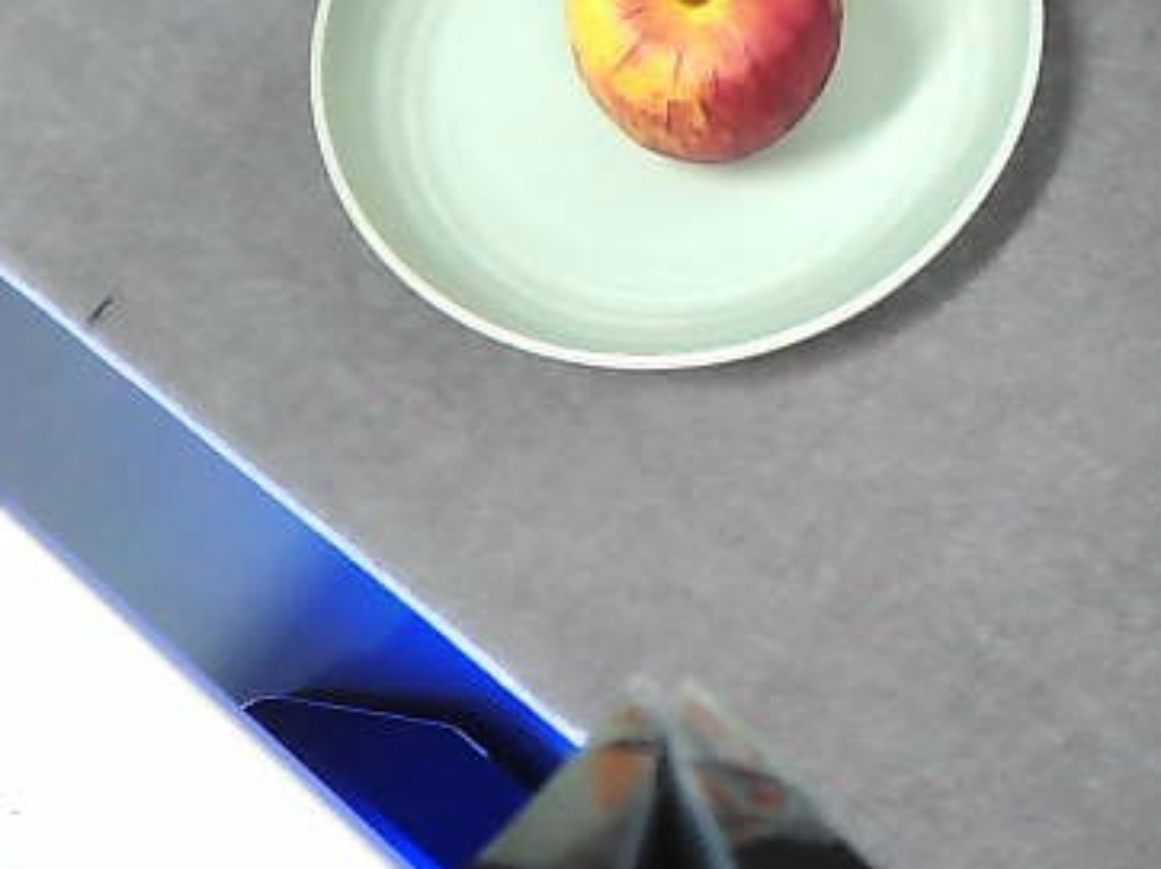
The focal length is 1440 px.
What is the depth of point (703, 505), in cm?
37.8
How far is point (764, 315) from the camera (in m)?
0.38
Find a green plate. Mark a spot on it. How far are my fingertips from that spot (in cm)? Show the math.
Where the fingertips would meet: pixel (665, 729), depth ≈ 13.4 cm
Green plate: pixel (588, 248), depth ≈ 40.4 cm
Ahead = object depth - fingertip depth = 40.4 - 13.4 = 27.0 cm
Right of the fingertips ≈ -2.2 cm
Down from the fingertips ≈ -8.2 cm
Distance = sqrt(ahead^2 + right^2 + down^2) = sqrt(27.0^2 + (-2.2)^2 + (-8.2)^2) = 28.3 cm
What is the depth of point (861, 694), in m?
0.36
